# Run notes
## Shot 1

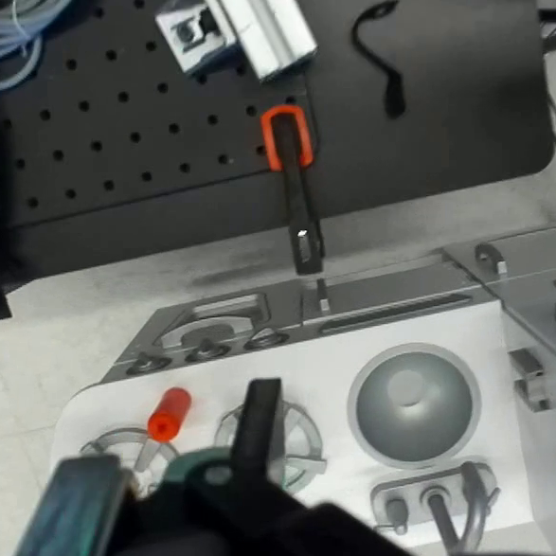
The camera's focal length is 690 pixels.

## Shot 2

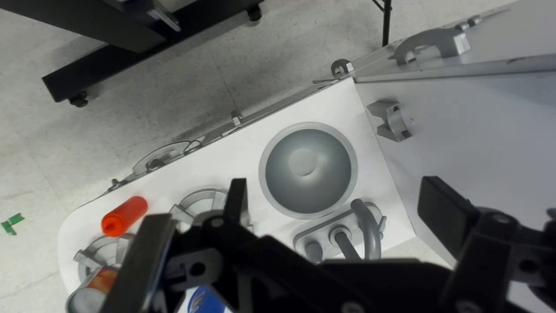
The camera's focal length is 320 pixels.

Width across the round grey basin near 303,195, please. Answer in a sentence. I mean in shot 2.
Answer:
The round grey basin near 303,195 is roughly 6.5 inches across.
